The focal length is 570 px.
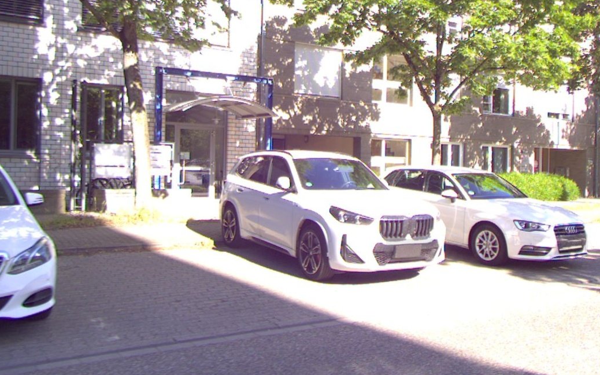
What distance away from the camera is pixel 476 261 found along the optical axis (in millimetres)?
8725

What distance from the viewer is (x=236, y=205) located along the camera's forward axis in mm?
9280

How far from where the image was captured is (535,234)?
27.3ft

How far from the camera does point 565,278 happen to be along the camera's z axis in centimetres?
774

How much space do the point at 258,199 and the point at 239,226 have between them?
846mm

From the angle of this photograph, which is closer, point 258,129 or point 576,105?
point 258,129

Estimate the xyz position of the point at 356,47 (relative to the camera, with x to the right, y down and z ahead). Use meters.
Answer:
(1.69, -4.06, 17.02)

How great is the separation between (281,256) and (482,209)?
3.17m

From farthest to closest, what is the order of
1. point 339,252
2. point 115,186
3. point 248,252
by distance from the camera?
point 115,186 > point 248,252 > point 339,252

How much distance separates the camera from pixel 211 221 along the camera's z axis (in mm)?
11465

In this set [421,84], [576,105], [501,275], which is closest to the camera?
[501,275]

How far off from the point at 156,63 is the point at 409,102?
10784mm

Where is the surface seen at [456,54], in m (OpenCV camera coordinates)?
(3.61, -2.96, 13.06)

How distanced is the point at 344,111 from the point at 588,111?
50.1 ft

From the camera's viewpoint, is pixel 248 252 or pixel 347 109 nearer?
pixel 248 252

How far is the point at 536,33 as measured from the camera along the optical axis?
1361cm

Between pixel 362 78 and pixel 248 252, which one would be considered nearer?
pixel 248 252

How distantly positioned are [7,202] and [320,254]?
11.5 feet

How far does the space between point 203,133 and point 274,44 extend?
15.7ft

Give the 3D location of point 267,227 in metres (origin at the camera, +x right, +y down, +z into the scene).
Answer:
(-0.48, 0.55, 8.25)

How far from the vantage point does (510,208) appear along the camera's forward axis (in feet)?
28.2

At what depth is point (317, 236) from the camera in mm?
7154

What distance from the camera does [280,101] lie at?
63.7 feet
